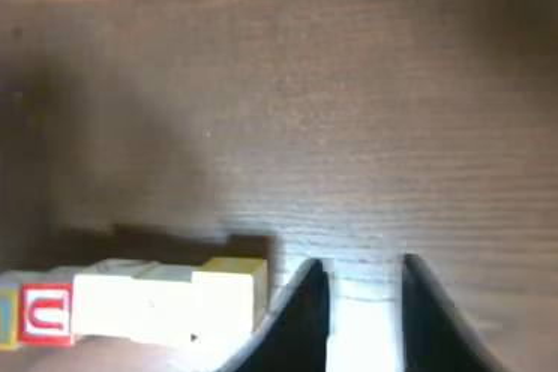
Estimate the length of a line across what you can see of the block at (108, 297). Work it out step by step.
Real size: about 3.4 cm
Edges: (73, 296), (139, 299)
Size in pixels = sqrt((139 - 73)^2 + (299 - 296)^2) = 66 px
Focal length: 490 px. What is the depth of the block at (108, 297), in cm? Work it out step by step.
Distance from the camera = focal length * real size / size in pixels = 490 * 3.4 / 66 = 25.2 cm
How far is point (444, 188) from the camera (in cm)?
25.5
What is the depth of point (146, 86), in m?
0.272
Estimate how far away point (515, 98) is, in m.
0.253
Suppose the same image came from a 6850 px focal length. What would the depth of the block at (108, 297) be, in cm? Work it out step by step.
Distance from the camera = focal length * real size / size in pixels = 6850 * 3.4 / 66 = 352.9 cm
